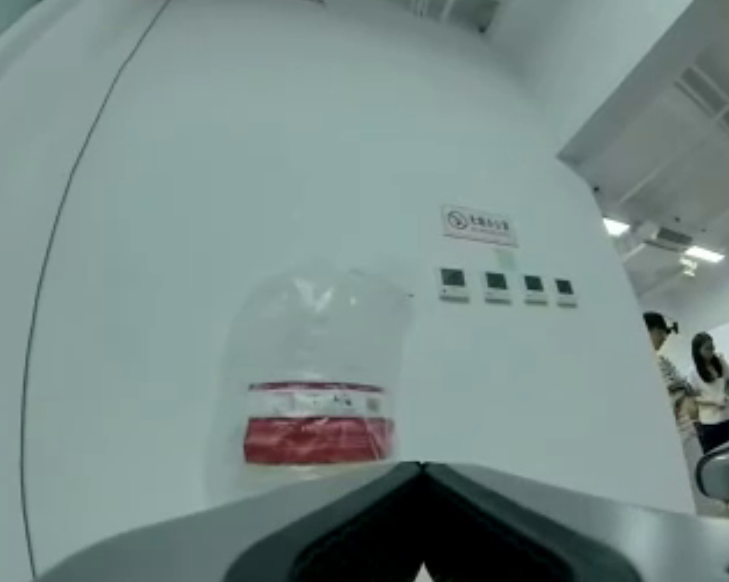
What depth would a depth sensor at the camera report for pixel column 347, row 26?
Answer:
1.45 m
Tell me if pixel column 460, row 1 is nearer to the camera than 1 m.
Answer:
Nope
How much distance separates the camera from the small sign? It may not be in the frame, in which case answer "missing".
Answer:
1.01 m
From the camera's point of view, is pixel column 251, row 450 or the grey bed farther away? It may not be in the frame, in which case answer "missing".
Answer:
missing
